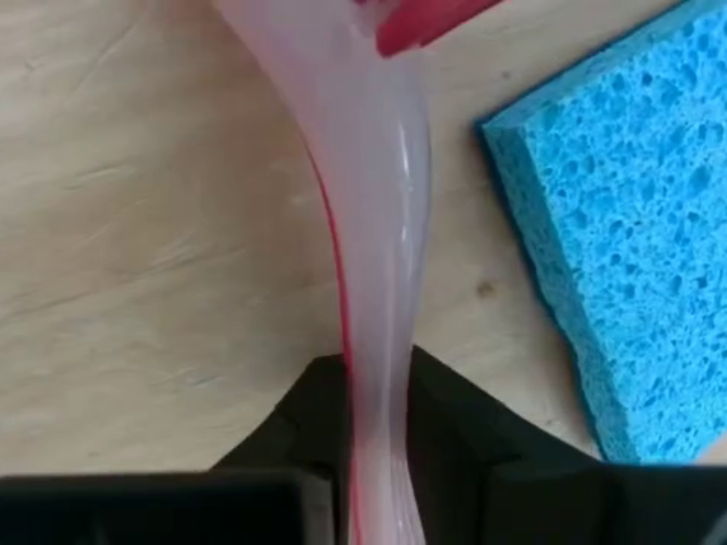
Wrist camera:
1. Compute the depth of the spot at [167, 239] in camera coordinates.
78 millimetres
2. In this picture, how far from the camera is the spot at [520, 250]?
101 millimetres
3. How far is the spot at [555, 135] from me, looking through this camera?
88 millimetres
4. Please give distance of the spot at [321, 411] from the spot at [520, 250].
53 millimetres
